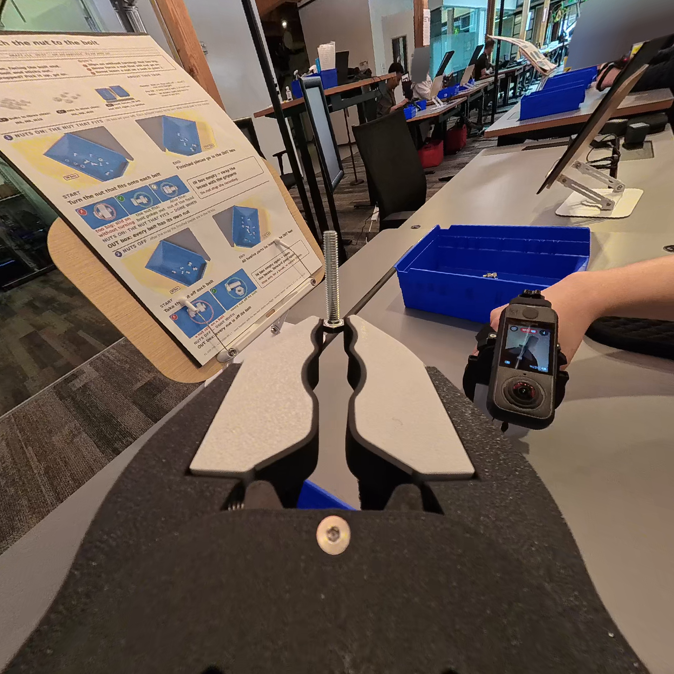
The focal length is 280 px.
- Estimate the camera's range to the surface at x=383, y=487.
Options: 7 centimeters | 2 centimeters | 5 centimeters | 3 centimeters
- 7 centimeters
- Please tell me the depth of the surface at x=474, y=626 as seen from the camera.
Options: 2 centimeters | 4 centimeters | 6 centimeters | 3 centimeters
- 4 centimeters
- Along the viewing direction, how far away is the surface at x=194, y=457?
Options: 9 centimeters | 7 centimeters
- 7 centimeters
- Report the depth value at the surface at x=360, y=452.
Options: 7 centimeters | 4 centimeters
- 7 centimeters
